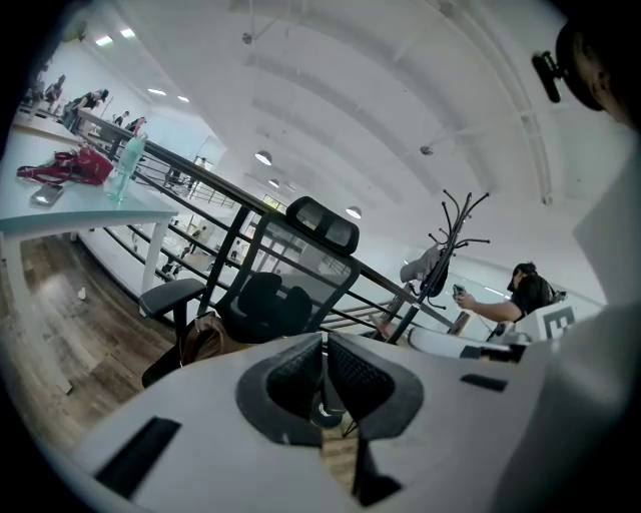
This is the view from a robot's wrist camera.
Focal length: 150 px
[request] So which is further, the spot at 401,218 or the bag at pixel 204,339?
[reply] spot at 401,218
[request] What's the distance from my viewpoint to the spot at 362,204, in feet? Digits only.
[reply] 16.2
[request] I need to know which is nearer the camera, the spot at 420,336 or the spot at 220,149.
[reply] spot at 420,336
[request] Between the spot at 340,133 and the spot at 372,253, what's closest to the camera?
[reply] spot at 340,133
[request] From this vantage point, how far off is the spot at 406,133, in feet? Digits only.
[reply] 7.3
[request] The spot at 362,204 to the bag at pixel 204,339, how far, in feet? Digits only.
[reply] 17.4
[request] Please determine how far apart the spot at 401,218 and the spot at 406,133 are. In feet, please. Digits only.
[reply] 8.4
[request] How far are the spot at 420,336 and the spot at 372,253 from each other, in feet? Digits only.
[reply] 15.9
